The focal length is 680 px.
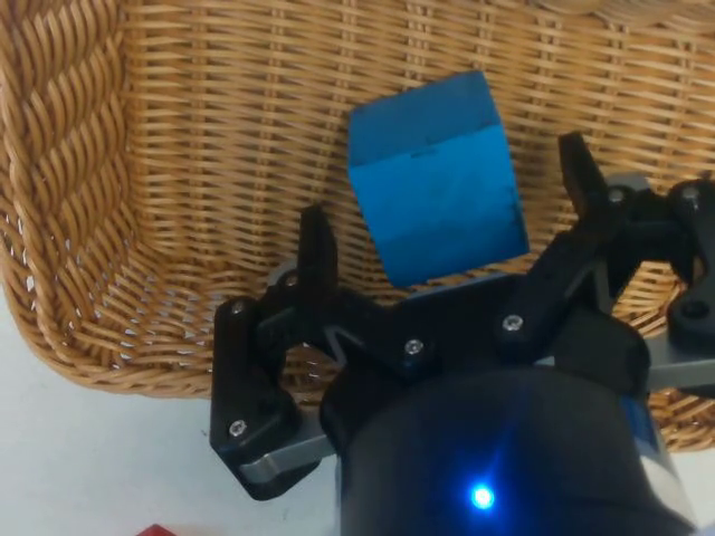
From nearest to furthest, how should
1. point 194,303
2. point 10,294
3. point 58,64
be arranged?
point 58,64, point 10,294, point 194,303

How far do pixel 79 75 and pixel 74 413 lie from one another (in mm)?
209

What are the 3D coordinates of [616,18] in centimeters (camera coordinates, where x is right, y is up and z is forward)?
(9.0, 9.2, 24.0)

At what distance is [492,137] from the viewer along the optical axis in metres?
0.199

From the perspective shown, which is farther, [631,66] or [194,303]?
[194,303]

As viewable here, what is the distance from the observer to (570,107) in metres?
0.261

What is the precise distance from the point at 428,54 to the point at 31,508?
0.364 m

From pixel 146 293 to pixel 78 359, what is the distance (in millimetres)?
40

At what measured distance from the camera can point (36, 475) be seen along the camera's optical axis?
404mm

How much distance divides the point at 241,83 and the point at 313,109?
0.092ft

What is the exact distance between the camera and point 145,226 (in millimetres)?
287

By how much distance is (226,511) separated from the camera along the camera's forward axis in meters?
0.426

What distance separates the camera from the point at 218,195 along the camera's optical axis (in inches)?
11.03

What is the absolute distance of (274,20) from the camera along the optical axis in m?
0.242

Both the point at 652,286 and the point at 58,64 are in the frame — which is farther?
the point at 652,286

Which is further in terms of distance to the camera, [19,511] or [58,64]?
[19,511]

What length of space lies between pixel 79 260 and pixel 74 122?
0.054m

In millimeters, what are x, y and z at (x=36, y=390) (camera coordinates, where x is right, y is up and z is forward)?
(-170, -58, 361)

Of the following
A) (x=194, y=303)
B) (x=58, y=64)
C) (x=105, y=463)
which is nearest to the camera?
(x=58, y=64)

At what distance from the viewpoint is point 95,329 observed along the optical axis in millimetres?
268

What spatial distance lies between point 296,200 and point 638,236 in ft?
0.479

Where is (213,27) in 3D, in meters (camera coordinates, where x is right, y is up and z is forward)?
(-0.052, 0.090, 0.244)

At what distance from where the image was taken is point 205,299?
294 mm
